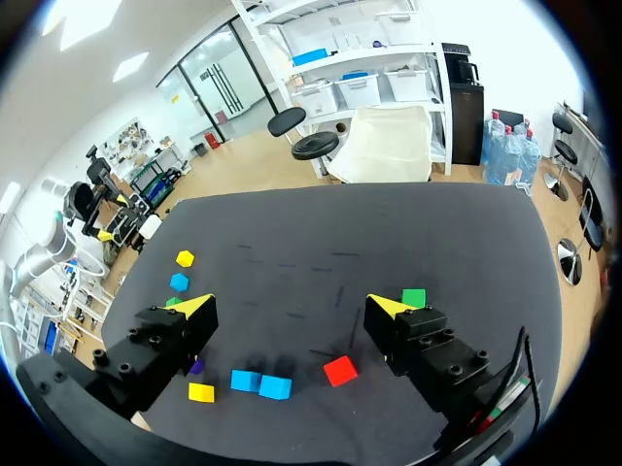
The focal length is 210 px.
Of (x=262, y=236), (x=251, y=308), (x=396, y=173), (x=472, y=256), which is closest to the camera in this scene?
(x=472, y=256)

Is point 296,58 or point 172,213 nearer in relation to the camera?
point 172,213

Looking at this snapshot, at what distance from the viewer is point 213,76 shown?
284.2cm

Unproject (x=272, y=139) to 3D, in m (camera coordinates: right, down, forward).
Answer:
(-0.405, -1.427, 3.164)

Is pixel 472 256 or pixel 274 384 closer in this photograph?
pixel 274 384

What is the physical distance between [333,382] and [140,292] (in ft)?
1.98

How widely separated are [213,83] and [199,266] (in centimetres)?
401.5

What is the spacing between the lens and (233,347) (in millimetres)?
279

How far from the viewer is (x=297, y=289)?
1.036ft

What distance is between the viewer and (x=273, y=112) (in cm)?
330.0

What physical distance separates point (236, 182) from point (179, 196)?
145.4 centimetres

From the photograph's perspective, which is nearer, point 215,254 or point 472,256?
point 472,256

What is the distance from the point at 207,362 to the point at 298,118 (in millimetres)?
1401

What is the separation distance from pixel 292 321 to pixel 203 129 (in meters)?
4.92

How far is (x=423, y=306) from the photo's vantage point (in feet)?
0.64

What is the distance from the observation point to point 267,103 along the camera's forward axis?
3.18m

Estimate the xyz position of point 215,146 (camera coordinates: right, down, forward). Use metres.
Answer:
(-1.931, -1.880, 4.319)

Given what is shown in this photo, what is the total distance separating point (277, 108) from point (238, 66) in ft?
3.57

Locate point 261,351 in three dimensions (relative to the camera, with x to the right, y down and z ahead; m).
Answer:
(-0.052, 0.188, 0.261)

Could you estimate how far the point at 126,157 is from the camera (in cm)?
310.9

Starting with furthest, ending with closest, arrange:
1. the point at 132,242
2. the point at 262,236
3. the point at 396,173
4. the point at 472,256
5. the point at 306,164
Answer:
the point at 132,242
the point at 306,164
the point at 396,173
the point at 262,236
the point at 472,256

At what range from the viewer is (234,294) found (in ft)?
1.16

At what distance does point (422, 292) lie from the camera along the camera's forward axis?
0.682 feet
